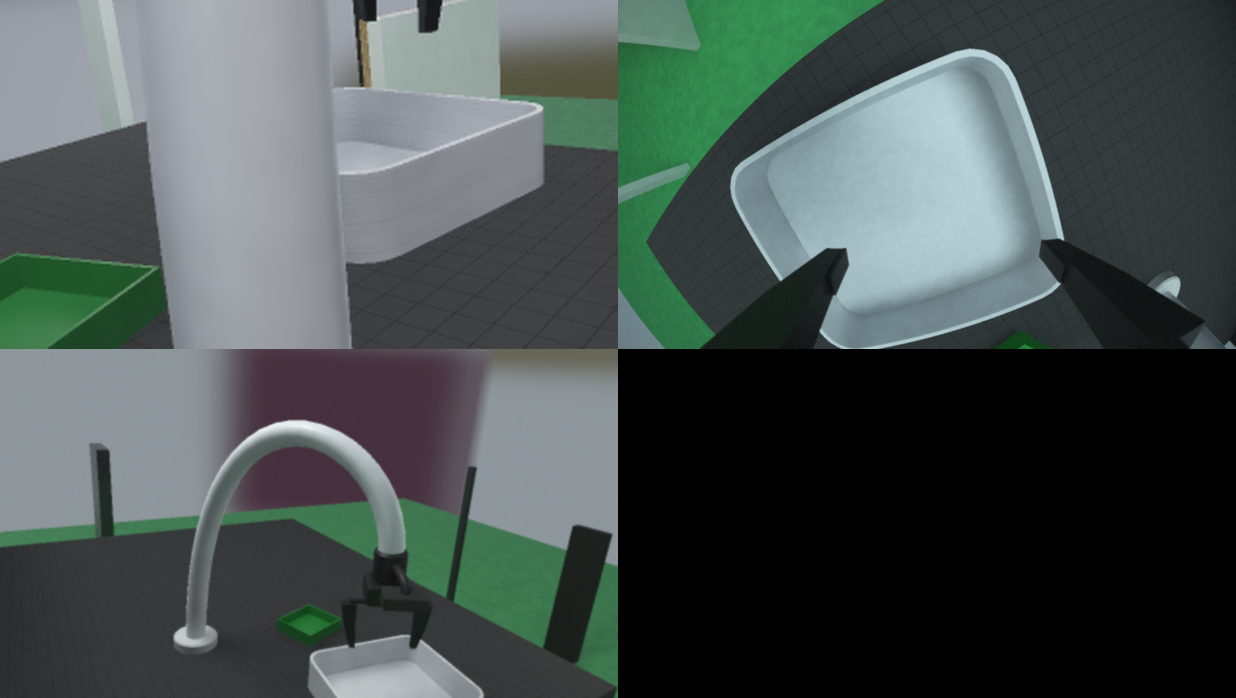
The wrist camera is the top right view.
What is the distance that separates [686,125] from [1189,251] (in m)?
2.105

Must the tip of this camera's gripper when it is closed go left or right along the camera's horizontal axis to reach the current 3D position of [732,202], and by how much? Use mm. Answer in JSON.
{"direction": "left", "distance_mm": 236}

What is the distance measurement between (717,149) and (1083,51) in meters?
0.403

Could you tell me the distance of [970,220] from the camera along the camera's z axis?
0.833 feet

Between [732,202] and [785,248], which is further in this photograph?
[732,202]

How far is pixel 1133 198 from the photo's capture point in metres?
0.250

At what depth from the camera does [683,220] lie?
0.875 feet

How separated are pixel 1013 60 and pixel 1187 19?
0.282 meters

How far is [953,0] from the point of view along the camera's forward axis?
20.6cm

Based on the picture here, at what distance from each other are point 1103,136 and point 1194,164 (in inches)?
7.24

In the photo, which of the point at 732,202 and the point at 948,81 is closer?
the point at 948,81

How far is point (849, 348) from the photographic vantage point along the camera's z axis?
233 millimetres

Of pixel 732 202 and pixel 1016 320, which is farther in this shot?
pixel 1016 320

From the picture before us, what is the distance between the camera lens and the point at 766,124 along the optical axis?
235 mm

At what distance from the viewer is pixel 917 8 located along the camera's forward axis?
0.209 m

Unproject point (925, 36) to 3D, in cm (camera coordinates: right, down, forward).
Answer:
(-0.1, -12.1, 21.5)

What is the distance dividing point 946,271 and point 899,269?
4.9cm

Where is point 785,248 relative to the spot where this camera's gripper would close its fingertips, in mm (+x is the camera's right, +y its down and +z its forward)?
(-148, 36, 115)

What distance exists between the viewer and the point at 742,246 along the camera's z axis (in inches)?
10.69

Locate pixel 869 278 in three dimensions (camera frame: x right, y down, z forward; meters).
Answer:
(-0.062, 0.113, 0.273)

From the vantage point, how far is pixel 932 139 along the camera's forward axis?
0.235m

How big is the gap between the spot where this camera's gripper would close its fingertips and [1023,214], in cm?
15.7

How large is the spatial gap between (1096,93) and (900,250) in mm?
253

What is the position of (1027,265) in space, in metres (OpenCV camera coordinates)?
(0.105, 0.095, 0.258)

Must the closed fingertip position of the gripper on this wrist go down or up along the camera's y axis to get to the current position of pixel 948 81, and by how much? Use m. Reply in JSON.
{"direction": "up", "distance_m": 0.118}
